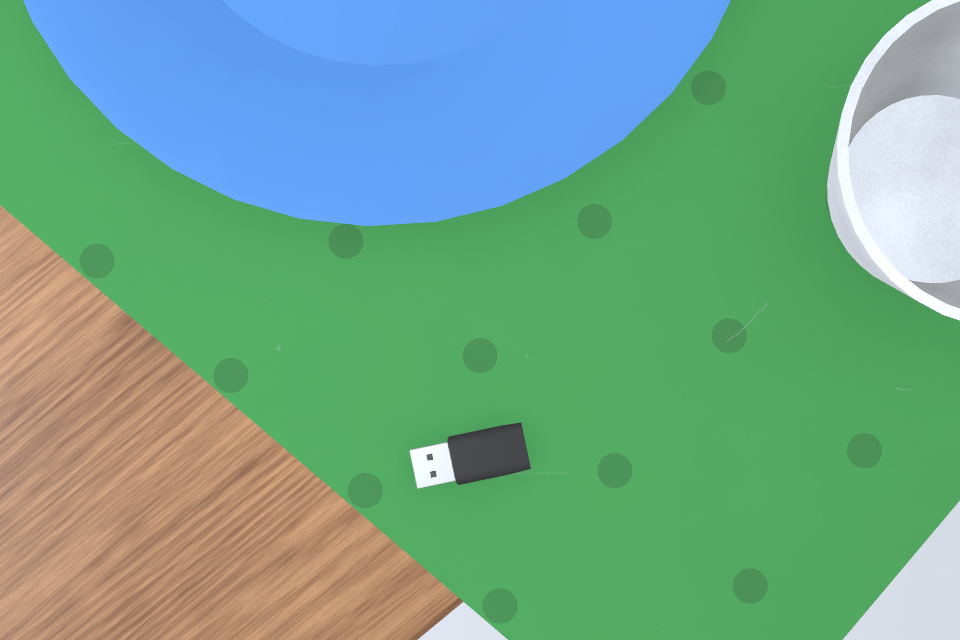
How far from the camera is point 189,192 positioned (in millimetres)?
618

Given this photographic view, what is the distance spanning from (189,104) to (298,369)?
87mm

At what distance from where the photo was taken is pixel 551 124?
1.987 feet

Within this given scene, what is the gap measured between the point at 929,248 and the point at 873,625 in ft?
2.339

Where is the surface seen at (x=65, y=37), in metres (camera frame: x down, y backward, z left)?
(-0.085, -0.605, 0.125)

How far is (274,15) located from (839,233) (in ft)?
0.606

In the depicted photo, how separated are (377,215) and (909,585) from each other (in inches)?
30.45

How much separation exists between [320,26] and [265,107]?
0.031m

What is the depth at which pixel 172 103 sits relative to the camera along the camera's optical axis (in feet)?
1.988

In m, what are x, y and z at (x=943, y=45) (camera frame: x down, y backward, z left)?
(-0.077, -0.565, -0.131)

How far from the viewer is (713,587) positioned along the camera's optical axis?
614 mm

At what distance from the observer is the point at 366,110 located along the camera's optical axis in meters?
0.610

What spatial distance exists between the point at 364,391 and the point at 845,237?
153mm

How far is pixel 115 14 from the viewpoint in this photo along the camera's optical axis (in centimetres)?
60.8

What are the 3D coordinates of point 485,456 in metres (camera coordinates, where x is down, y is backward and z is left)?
(0.041, -0.608, -0.002)

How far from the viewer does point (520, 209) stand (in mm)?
618

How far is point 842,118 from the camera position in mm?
524

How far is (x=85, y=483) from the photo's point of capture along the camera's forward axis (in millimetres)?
615
